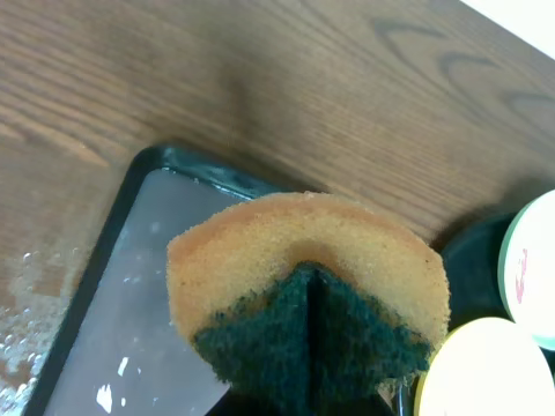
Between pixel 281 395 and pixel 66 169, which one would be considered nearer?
pixel 281 395

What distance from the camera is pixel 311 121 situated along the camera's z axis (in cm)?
37.0

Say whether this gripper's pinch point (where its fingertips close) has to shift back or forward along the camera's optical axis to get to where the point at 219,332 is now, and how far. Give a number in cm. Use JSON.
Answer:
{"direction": "back", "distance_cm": 2.9}

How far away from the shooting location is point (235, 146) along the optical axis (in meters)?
0.341

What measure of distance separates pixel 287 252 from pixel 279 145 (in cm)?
29.3

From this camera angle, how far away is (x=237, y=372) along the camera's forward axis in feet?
0.217

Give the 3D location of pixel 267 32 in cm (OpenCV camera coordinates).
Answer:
(-0.9, -17.2, 36.9)

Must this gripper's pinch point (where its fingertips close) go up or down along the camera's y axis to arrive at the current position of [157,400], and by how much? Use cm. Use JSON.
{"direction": "down", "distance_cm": 11.1}

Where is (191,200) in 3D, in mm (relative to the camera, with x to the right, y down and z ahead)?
(-71, -6, 318)

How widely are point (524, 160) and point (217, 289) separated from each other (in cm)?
51.5

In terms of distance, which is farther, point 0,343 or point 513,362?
point 513,362

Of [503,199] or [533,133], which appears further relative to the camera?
[533,133]

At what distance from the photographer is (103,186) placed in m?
0.303

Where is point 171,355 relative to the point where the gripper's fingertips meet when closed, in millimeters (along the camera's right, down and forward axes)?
(-87, 80, 201)

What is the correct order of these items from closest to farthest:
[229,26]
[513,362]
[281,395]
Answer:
[281,395] → [229,26] → [513,362]

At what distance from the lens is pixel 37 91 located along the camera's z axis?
0.981 feet

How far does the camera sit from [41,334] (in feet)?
0.902

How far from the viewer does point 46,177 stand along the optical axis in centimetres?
29.2

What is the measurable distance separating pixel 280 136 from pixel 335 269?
29.8 centimetres

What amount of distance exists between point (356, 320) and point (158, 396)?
27.6cm

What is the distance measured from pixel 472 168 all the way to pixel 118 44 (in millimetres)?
389

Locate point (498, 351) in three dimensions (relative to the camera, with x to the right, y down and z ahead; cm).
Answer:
(23.9, 15.5, 38.6)

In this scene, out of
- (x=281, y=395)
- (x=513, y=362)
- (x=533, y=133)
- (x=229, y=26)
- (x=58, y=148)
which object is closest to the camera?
(x=281, y=395)

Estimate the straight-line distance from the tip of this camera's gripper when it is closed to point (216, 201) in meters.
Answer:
0.240

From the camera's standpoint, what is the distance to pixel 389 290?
68 millimetres

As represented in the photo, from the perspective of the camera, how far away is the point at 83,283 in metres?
0.280

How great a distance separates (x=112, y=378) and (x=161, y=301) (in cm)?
6.3
